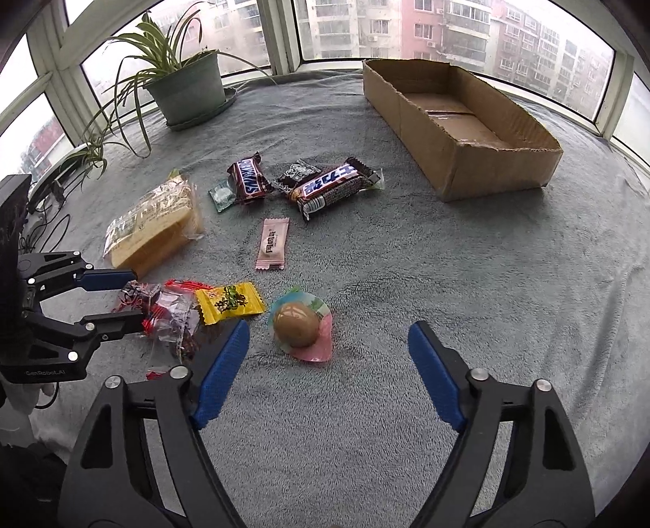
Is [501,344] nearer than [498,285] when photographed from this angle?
Yes

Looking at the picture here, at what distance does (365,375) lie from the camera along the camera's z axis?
0.453ft

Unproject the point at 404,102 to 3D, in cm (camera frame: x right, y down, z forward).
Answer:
(7.6, -14.9, 20.0)

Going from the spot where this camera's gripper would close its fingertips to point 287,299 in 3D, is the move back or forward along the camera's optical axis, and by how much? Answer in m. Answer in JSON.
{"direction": "forward", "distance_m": 0.031}

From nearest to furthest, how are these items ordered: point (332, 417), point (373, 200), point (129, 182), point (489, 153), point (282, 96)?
point (332, 417) < point (489, 153) < point (373, 200) < point (129, 182) < point (282, 96)

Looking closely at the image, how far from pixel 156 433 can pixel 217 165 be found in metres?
0.285

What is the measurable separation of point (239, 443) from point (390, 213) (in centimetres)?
20.5

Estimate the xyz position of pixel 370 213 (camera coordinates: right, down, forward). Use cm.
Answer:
(3.7, -3.5, 20.3)

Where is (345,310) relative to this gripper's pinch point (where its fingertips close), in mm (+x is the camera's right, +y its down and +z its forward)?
(12, -1, 33)

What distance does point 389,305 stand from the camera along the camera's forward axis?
161 millimetres

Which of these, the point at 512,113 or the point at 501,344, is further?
the point at 512,113

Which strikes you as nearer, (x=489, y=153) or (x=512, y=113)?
(x=489, y=153)

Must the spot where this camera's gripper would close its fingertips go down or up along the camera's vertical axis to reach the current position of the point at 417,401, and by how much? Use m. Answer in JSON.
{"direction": "down", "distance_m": 0.051}

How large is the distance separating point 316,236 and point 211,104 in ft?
1.146

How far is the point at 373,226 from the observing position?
0.643ft

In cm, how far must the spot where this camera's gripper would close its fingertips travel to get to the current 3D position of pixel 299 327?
1.9

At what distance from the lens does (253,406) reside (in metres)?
0.132

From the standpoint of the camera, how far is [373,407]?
0.417 feet

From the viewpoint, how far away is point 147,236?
6.93 inches

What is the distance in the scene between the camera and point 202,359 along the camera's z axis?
0.248 feet

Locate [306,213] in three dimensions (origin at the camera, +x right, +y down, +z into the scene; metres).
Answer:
(-0.016, -0.034, 0.193)

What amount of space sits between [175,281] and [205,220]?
7.2cm

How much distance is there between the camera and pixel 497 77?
353 mm

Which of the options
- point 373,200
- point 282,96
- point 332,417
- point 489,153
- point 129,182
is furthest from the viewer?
point 282,96

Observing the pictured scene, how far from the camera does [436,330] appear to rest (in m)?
0.148

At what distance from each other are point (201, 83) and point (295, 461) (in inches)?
19.12

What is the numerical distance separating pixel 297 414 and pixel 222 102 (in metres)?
0.481
